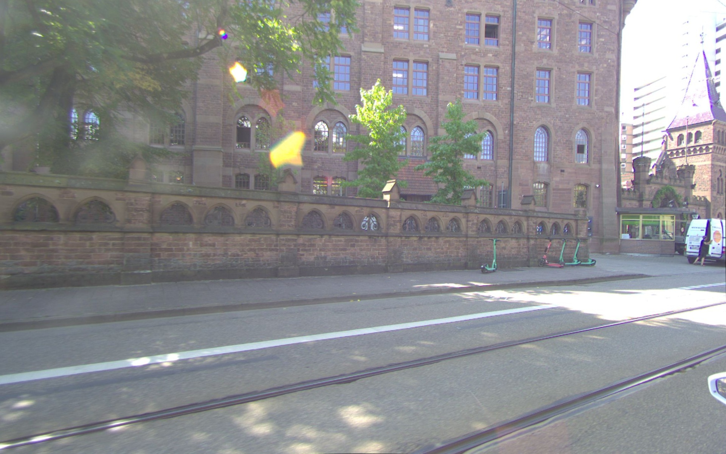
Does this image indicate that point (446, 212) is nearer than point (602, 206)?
Yes

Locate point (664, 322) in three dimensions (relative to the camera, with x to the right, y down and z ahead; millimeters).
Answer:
(5199, 1544, 6469)

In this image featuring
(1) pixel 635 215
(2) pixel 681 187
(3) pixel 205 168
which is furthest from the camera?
(2) pixel 681 187

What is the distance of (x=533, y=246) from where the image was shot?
15703 millimetres

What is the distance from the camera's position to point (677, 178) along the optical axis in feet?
113

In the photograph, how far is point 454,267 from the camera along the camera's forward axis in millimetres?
13039

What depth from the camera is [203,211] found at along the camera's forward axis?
9162 millimetres

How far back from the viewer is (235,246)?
9511 mm

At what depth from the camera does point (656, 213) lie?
25.5 metres

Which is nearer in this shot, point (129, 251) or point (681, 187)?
point (129, 251)

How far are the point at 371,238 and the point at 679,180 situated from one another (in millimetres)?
37138

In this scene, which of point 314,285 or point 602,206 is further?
point 602,206

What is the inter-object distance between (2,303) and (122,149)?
993 cm

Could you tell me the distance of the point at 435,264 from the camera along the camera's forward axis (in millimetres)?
12946

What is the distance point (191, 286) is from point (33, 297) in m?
2.56

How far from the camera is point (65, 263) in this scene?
7.75m

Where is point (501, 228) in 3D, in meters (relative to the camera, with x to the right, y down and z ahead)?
(5.49, -0.05, 15.07)

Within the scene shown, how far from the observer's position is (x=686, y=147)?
36986 mm

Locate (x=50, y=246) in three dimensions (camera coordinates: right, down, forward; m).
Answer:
(-6.47, 0.33, 7.63)

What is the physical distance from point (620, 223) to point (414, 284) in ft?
89.0

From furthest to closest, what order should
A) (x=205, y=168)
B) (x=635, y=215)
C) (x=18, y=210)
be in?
1. (x=635, y=215)
2. (x=205, y=168)
3. (x=18, y=210)

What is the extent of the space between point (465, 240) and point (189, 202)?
9.21 m

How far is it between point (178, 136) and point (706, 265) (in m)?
31.2
